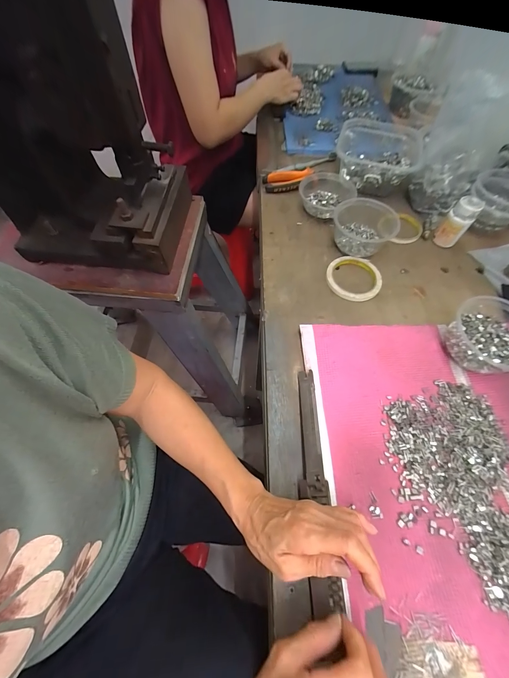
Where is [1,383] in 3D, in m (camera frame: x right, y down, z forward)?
(-0.169, 0.030, 0.180)

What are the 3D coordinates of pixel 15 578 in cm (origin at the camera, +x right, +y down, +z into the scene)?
(-18.3, 18.4, 20.6)

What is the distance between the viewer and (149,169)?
46.4 centimetres

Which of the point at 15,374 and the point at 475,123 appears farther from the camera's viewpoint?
the point at 475,123

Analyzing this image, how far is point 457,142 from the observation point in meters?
0.504

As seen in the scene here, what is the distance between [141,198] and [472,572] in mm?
702

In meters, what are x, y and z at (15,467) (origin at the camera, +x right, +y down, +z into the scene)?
(-0.170, 0.092, 0.192)

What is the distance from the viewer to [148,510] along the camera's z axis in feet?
1.297

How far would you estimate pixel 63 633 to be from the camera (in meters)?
0.306

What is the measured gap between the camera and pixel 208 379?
0.826 metres

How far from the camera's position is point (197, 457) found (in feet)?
1.078

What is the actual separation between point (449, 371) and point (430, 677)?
333mm

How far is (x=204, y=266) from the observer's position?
2.534 feet

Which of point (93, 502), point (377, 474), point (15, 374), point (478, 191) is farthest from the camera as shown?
point (478, 191)

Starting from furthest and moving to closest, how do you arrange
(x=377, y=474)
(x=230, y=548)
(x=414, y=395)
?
(x=230, y=548)
(x=414, y=395)
(x=377, y=474)

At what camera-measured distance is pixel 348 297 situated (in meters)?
0.472

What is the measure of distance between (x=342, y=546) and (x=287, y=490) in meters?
0.108

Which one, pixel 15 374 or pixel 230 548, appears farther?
pixel 230 548

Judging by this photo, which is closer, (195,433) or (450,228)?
(195,433)

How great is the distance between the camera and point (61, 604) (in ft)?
0.815

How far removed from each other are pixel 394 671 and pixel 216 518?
31.6 cm

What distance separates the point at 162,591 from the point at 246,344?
3.132ft

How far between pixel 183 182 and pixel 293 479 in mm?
623
